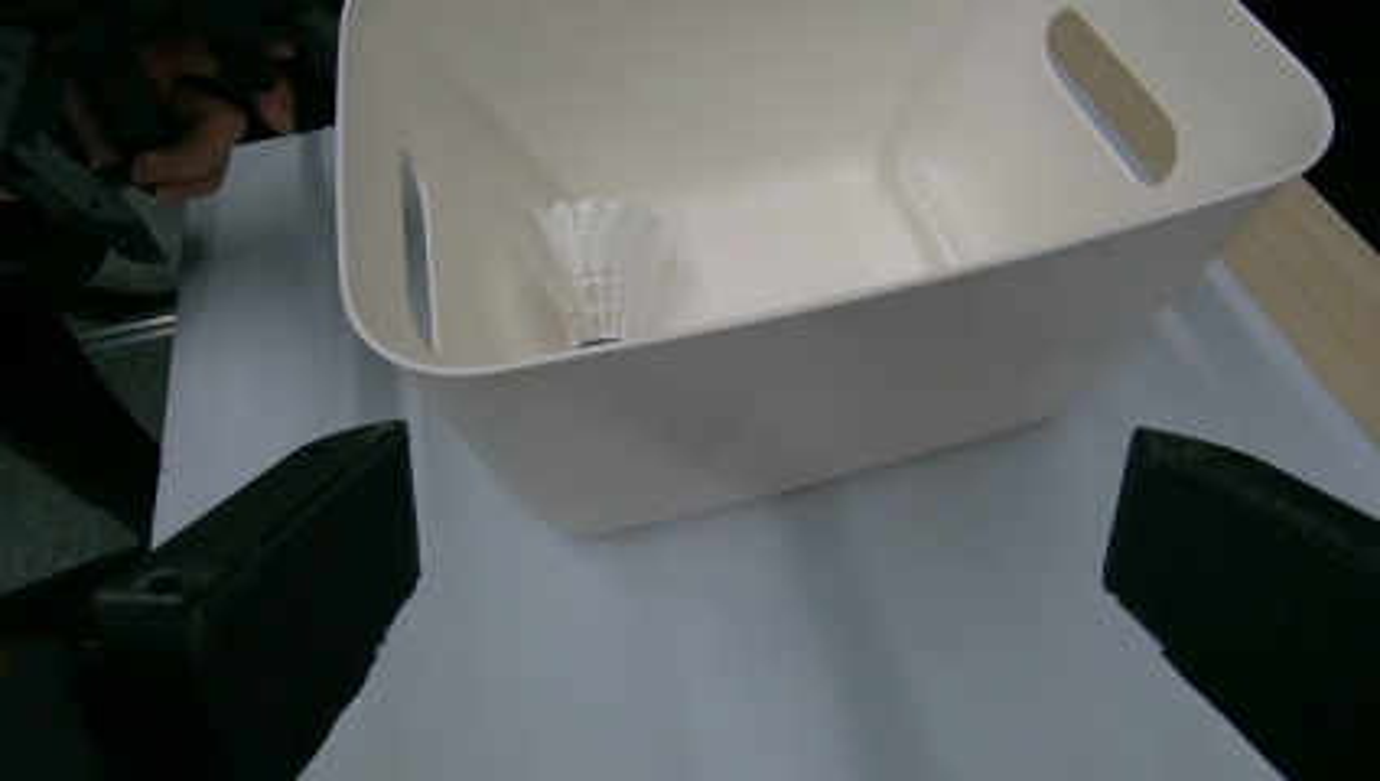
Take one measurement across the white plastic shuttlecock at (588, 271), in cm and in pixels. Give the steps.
Actual span ≈ 5.9 cm
Opposite edges: (542, 280), (664, 258)
Apparent span = √((664 − 542)² + (280 − 258)²) = 124 px
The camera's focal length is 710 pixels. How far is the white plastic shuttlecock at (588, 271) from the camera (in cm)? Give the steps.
Distance = focal length × actual span / apparent span = 710 × 5.9 / 124 = 33.8 cm
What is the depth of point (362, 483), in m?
0.076
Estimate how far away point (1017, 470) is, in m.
0.294
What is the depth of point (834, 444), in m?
0.247
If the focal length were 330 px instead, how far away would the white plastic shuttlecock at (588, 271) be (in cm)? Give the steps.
Distance = focal length × actual span / apparent span = 330 × 5.9 / 124 = 15.7 cm
